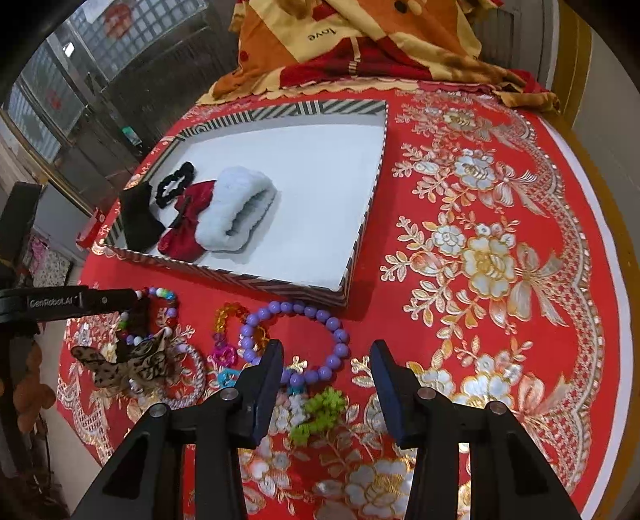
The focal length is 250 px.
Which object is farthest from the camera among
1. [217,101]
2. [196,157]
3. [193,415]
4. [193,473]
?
[217,101]

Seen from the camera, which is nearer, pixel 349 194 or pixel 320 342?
pixel 320 342

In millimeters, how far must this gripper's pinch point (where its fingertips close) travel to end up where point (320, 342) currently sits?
36

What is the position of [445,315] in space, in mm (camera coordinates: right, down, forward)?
(84, 21, 154)

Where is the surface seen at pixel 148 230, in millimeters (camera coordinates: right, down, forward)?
(-207, -64, 234)

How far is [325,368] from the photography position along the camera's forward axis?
148 millimetres

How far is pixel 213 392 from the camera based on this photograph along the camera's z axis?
0.542ft

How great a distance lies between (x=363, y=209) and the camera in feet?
0.647

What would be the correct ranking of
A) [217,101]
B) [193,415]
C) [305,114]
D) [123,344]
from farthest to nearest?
[217,101], [305,114], [123,344], [193,415]

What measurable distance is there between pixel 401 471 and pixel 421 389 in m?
0.093

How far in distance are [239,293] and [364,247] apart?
0.349 feet

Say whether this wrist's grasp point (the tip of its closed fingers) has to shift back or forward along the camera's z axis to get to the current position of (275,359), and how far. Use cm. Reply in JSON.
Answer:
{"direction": "back", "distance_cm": 2.4}

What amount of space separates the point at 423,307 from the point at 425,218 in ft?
0.251

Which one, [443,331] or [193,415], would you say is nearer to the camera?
[193,415]

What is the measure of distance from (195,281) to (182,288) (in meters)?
0.018

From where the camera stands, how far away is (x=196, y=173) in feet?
0.929

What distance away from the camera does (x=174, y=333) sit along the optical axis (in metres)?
0.192

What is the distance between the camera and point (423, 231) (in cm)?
18.2

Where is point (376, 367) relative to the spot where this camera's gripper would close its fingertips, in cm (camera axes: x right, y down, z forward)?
(2.3, 0.2, -2.2)

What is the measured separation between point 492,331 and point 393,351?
0.074 m

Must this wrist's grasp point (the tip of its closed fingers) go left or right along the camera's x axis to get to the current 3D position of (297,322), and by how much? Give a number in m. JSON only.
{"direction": "left", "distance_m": 0.019}

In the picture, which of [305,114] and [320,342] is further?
[305,114]

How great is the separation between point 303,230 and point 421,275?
0.101 m

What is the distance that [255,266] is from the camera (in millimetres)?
197

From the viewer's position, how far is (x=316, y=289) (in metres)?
0.140

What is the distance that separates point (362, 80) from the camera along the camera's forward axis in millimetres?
310

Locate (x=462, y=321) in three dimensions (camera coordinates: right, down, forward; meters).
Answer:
(0.096, 0.025, 0.149)
